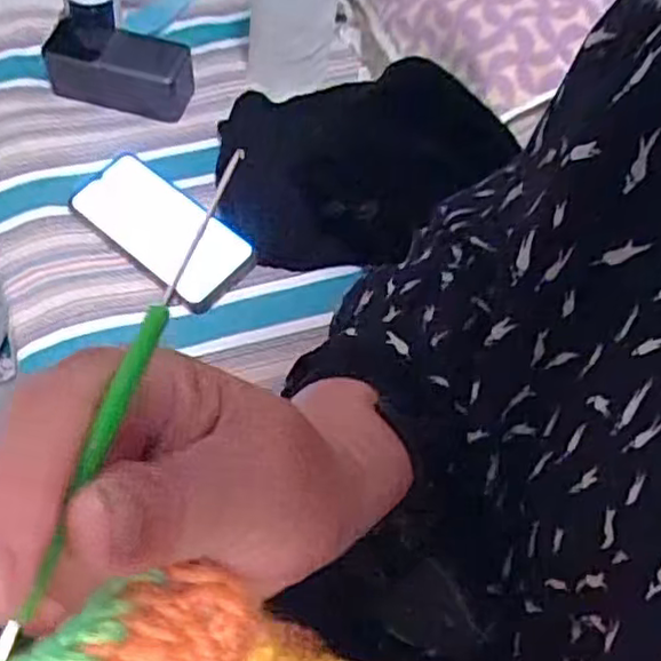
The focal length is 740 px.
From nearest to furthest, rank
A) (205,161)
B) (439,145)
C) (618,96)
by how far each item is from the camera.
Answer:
(618,96) < (439,145) < (205,161)

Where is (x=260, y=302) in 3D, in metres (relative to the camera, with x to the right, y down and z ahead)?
(-0.059, -0.022, 0.615)

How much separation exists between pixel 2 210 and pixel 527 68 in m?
0.469

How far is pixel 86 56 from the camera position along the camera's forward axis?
738 millimetres

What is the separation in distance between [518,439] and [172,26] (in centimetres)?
70.4

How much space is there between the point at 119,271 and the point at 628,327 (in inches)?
18.55

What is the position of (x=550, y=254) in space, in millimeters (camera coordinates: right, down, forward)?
(68, -23, 243)

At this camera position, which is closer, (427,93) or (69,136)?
(427,93)

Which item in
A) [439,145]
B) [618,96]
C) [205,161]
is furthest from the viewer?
[205,161]

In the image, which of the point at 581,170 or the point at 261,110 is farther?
the point at 261,110

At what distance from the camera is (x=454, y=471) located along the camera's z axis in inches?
11.39

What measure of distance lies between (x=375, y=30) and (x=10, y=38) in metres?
0.384

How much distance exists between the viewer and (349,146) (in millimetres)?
624

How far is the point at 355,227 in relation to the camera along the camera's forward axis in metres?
0.625

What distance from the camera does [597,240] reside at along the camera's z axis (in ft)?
0.789

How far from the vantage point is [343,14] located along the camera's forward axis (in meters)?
0.844

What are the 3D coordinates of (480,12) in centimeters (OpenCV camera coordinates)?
(12.6, -27.1, 68.3)

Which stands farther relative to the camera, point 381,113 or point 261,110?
point 261,110

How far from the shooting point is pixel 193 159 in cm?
69.8

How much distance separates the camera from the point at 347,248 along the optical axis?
634 mm

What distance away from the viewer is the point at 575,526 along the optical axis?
0.230m

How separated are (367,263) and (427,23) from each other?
234 millimetres

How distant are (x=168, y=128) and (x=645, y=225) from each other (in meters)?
0.574
